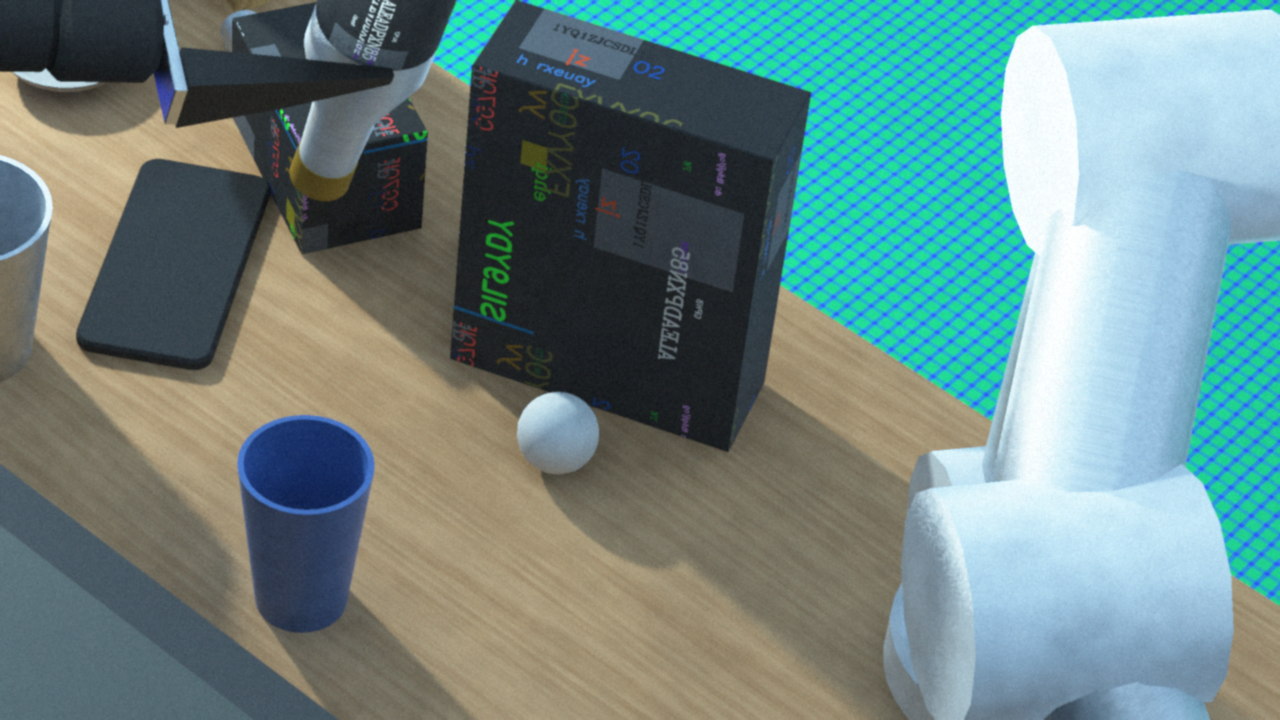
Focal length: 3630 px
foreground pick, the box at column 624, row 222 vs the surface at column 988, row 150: box at column 624, row 222
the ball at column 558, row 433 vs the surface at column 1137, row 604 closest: surface at column 1137, row 604
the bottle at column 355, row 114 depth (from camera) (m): 1.70
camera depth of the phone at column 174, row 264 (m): 1.97
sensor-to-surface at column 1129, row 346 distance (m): 1.48
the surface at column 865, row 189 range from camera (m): 3.00
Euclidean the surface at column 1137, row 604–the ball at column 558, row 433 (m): 0.50
